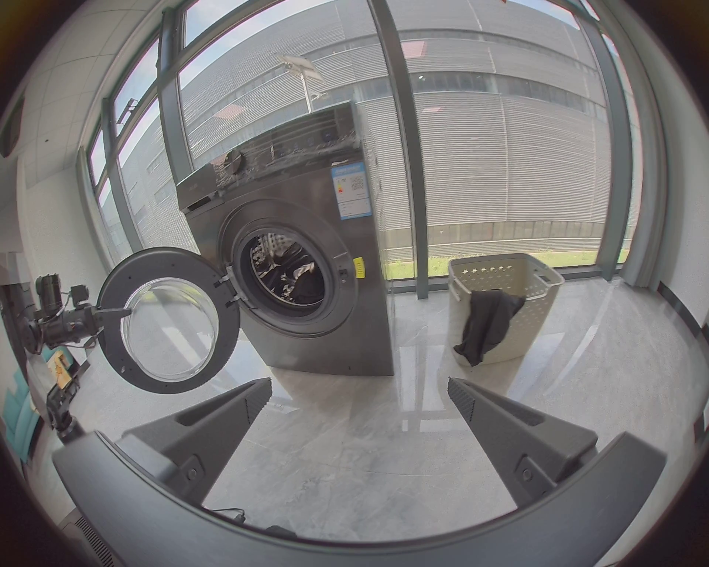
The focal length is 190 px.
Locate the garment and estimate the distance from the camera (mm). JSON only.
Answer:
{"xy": [483, 317], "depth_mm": 470}

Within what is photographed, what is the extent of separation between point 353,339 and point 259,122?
4.111 feet

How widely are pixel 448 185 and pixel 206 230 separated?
3.451 feet

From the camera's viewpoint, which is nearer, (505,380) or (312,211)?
(312,211)

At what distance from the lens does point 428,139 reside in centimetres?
74.5

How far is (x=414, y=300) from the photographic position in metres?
1.09

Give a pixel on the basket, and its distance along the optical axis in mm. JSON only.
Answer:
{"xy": [509, 277], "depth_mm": 675}

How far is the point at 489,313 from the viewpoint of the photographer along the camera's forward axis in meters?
0.46

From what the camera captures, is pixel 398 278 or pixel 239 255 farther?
pixel 398 278

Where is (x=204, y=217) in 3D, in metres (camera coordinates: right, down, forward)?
(-0.445, -0.196, 0.463)

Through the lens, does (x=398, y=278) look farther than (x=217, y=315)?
Yes

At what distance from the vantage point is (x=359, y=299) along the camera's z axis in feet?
1.70

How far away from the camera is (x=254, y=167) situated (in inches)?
14.32

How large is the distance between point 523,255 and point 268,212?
91.8 centimetres

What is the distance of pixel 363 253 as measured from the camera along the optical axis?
1.460ft

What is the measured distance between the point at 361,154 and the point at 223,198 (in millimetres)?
371

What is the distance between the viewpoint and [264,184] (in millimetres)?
387

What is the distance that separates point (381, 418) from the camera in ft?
1.86

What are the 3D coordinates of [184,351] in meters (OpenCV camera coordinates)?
(-0.532, 0.213, 0.457)
